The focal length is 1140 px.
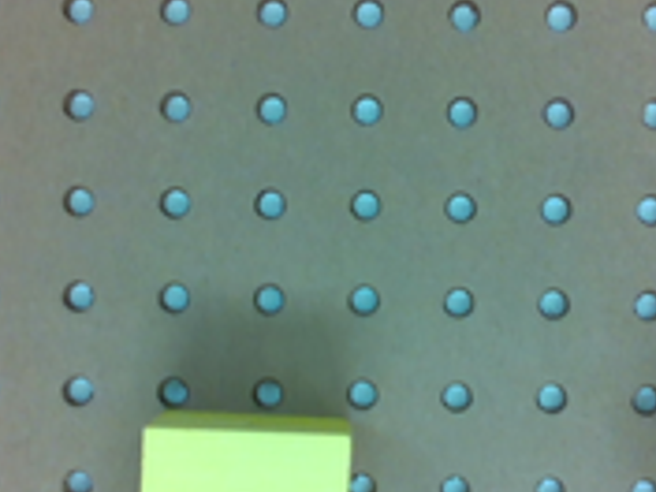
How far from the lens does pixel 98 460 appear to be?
0.988 ft

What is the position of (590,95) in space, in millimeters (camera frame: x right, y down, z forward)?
(68, -39, 299)

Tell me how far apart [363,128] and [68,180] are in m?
0.078

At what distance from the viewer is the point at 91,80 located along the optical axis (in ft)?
0.993

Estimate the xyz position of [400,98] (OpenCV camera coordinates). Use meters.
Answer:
(0.019, -0.038, 0.300)

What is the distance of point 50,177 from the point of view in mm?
303

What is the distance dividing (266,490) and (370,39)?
11.9 cm

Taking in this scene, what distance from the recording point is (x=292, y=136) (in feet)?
0.988

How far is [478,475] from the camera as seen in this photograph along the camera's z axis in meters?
0.298

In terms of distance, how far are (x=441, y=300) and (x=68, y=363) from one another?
0.099 metres

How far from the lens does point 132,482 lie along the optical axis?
301mm

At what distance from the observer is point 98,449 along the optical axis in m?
0.301

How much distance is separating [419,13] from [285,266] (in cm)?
7.5

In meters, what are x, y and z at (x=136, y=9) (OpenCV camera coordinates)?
(-0.050, -0.061, 0.303)

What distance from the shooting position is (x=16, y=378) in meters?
0.302

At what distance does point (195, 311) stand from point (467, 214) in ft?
0.250

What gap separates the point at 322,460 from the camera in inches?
10.60
